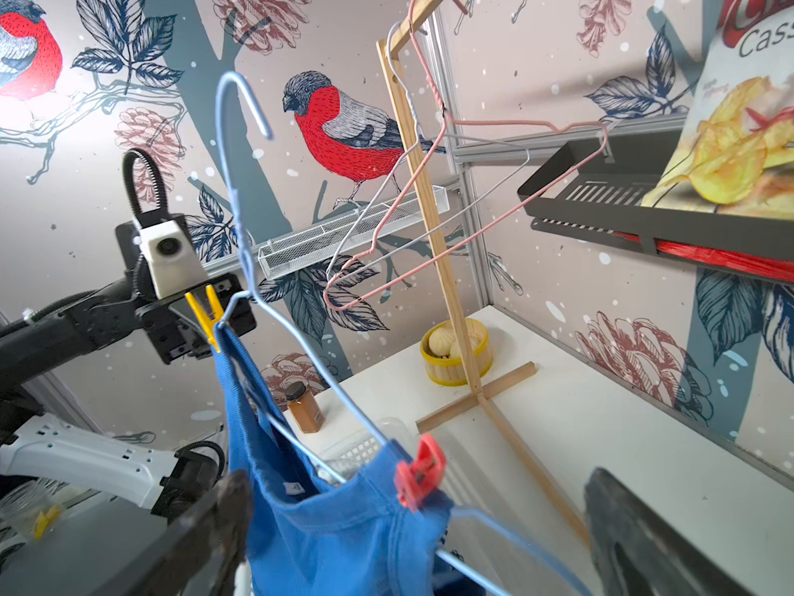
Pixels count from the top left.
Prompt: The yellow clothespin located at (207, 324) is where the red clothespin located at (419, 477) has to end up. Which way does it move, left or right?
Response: left

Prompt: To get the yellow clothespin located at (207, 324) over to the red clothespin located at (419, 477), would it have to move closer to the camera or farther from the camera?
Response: closer

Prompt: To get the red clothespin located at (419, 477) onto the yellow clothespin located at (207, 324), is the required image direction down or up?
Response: up

